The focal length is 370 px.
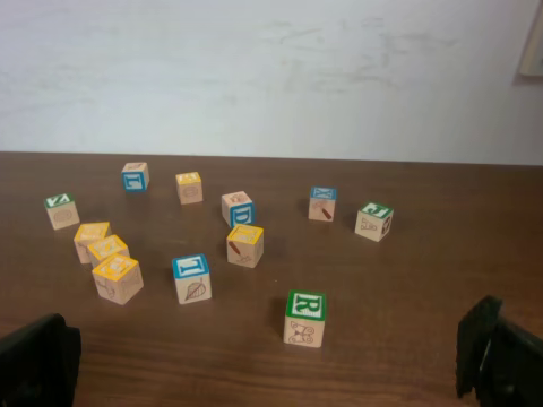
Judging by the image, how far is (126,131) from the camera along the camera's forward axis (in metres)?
0.611

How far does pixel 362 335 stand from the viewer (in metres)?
0.307

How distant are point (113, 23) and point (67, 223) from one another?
307mm

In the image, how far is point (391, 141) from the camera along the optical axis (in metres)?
0.604

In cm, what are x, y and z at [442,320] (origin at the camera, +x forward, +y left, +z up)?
(32.4, -14.7, -10.1)

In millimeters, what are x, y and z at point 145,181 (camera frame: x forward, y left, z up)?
(514, 180, 31)

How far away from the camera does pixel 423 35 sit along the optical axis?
525 mm

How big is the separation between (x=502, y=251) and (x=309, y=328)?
260 millimetres

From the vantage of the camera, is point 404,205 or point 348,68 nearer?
point 404,205

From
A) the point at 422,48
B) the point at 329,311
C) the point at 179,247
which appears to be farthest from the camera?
the point at 422,48

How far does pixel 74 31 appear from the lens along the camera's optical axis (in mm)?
534

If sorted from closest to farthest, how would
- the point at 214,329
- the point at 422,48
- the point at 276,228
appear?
the point at 214,329 < the point at 276,228 < the point at 422,48

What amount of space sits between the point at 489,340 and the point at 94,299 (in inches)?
12.99

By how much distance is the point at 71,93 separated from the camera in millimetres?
580

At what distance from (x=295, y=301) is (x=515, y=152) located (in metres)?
0.507

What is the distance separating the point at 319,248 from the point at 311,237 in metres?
0.019

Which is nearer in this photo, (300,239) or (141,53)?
(300,239)

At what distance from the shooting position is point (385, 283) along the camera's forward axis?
1.192 ft

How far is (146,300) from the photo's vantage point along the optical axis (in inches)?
13.11

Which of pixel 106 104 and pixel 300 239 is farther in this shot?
pixel 106 104

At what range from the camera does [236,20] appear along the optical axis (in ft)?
1.717

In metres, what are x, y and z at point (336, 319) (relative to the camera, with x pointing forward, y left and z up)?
(0.321, -0.056, -0.100)

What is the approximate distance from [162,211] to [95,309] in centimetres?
16.9
